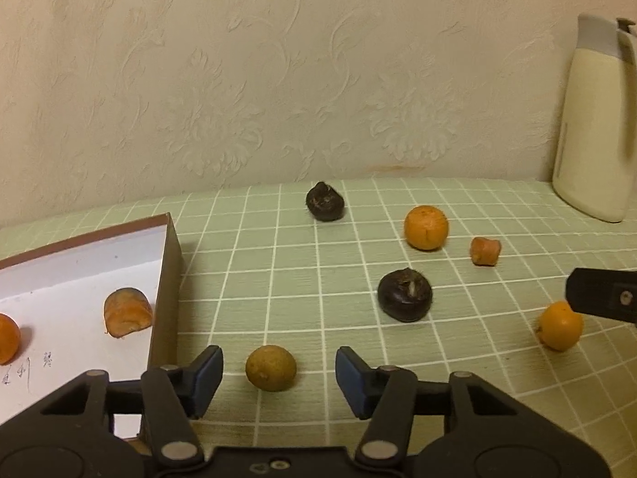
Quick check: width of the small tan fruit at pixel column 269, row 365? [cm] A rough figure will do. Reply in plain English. The small tan fruit at pixel column 269, row 365: about 3 cm.
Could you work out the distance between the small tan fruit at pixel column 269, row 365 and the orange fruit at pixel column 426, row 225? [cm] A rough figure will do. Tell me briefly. 17 cm
